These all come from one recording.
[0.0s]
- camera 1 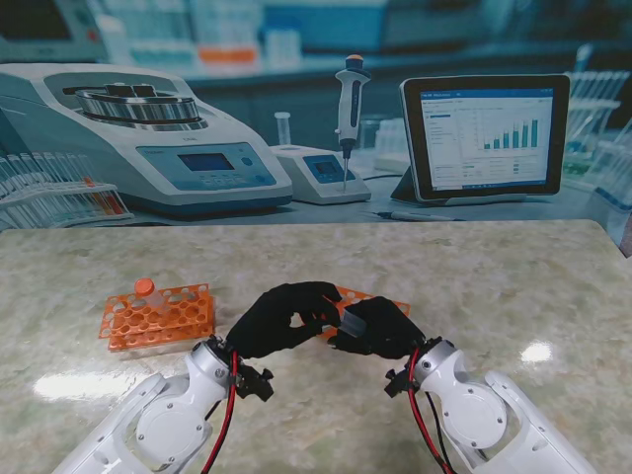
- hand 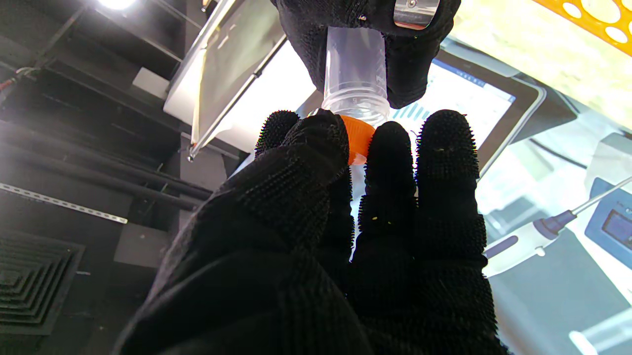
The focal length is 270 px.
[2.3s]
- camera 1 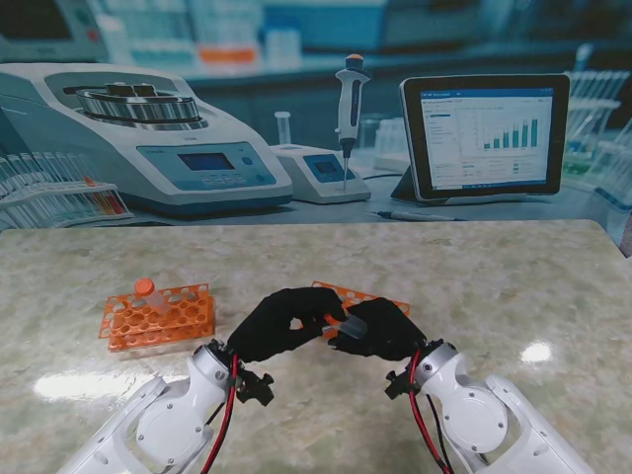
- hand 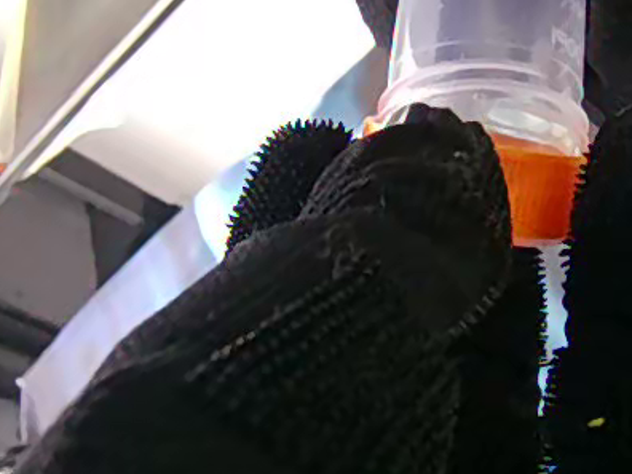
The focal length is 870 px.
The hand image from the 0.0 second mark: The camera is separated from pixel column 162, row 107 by 11 ft.
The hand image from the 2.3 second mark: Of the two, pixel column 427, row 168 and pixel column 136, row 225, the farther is pixel column 136, row 225.
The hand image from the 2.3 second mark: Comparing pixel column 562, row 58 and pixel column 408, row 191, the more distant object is pixel column 562, row 58.
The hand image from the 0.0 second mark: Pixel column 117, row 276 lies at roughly 7 ft from the camera.
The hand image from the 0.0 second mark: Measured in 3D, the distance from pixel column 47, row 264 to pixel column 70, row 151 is 4 ft.
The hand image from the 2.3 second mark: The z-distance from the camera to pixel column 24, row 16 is 7 ft.
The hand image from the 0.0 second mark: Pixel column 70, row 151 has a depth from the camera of 8 ft.
